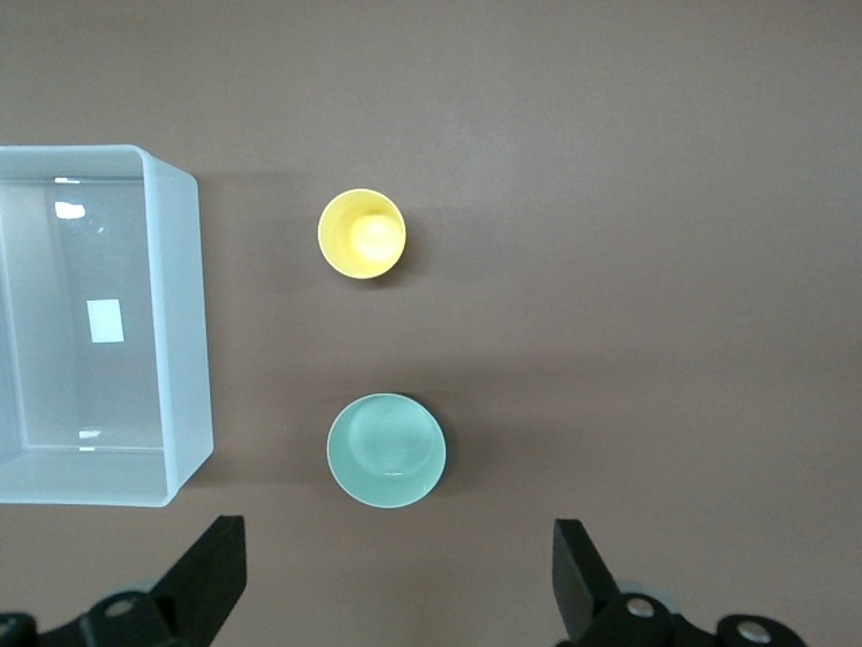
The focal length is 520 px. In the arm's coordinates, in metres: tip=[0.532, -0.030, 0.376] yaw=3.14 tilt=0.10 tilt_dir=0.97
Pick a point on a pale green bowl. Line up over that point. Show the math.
Pale green bowl: pixel (387, 445)
Spot straight below the gripper: (446, 324)
Error right in the image ≈ -0.067 m
Error up in the image ≈ -0.132 m
Image right, in the arm's axes = (cos(yaw), sin(yaw)) = (cos(3.14), sin(3.14)) = (-1.000, 0.002)
Image up, in the arm's axes = (-sin(yaw), cos(yaw)) = (-0.002, -1.000)
Move = error right × image right + error up × image up = -0.067 × (-1.000, 0.002) + (-0.132) × (-0.002, -1.000) = (0.067, 0.132) m
Target = tip + move = (0.532, -0.030) + (0.067, 0.132) = (0.599, 0.102) m
Distance to move = √(0.067² + 0.132²) = 0.148 m
Already lined up (within 0.02 m)? 0.148 ≥ 0.02, so no
